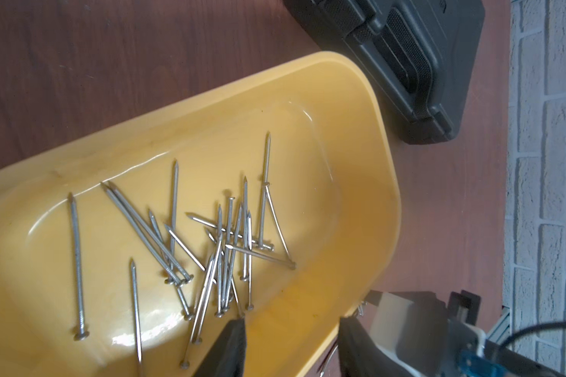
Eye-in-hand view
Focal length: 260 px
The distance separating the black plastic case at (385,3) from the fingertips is 0.219 metres.
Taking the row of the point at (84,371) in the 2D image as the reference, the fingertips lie above it.
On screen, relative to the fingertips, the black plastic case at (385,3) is higher.
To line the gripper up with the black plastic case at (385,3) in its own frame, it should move 0.071 metres right and 0.113 metres up.
